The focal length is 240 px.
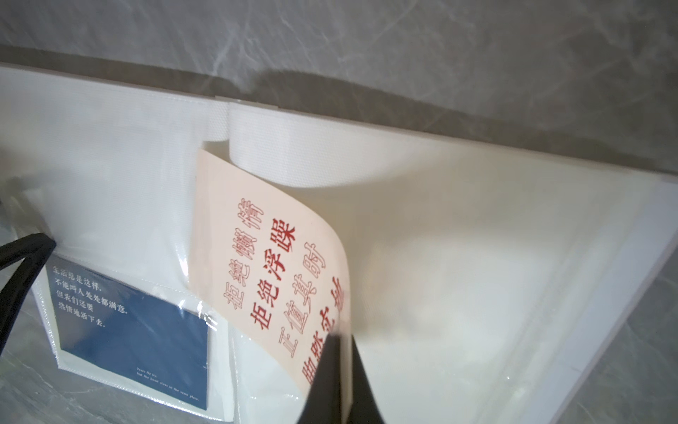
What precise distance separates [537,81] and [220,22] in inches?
5.74

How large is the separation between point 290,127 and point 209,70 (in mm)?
53

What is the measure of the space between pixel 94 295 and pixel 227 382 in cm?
11.6

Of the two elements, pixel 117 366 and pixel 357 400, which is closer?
pixel 357 400

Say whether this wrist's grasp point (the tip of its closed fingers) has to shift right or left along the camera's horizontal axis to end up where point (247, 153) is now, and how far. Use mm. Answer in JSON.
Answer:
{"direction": "left", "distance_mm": 46}

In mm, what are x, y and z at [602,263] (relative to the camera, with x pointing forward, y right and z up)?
(115, 128, -24)

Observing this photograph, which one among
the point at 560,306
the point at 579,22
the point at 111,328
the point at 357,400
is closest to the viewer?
the point at 357,400

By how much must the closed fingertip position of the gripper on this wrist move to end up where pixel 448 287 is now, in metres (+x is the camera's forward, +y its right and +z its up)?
(0.035, 0.060, 0.012)

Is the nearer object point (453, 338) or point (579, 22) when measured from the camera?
point (579, 22)

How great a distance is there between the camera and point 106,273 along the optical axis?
165mm

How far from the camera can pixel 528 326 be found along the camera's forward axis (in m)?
0.130

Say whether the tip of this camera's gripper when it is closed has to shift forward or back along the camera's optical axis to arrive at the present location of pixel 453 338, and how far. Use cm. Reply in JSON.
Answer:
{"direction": "forward", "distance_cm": 4.3}

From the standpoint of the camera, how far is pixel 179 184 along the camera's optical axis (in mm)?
130

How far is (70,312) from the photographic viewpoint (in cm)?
19.0

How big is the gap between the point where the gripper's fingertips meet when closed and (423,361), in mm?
82

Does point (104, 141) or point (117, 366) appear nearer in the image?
point (104, 141)

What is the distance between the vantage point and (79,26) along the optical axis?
0.128m

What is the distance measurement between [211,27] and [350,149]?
89 mm

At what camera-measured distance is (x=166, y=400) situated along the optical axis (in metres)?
0.201

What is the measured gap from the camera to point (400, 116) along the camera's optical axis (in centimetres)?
11.2

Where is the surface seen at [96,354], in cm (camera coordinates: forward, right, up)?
(20.1, -20.5, -11.4)

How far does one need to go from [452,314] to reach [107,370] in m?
0.284

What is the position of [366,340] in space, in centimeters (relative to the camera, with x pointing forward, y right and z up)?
(15.0, 1.9, -7.6)

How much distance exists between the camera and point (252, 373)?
170mm

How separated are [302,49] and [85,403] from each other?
394 millimetres

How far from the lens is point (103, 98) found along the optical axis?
0.417ft

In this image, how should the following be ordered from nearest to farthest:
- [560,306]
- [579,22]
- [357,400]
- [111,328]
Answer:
1. [357,400]
2. [579,22]
3. [560,306]
4. [111,328]
